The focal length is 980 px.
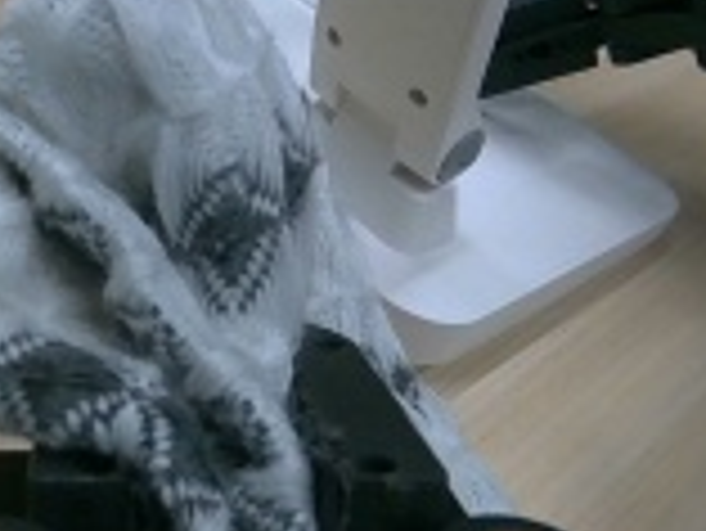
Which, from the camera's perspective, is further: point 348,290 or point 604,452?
point 604,452

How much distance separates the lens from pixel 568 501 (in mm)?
211

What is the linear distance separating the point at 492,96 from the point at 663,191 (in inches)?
2.03

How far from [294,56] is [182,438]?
207 millimetres

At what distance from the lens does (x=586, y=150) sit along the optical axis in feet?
0.961

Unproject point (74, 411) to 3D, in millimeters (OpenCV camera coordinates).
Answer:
(-23, 12, 79)

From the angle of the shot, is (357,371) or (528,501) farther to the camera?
(528,501)

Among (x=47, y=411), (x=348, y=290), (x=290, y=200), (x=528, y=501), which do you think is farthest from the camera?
(x=528, y=501)

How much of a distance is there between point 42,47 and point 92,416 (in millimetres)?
36

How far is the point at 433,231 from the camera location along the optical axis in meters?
0.227

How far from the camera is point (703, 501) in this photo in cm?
22.5

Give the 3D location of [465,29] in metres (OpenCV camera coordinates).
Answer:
(0.018, -0.041, 0.185)

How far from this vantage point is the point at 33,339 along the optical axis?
0.273ft

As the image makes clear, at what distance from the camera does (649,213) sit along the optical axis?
10.95 inches

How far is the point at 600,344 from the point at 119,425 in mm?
191

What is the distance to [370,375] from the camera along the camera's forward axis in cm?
9.7

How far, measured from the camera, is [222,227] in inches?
3.69
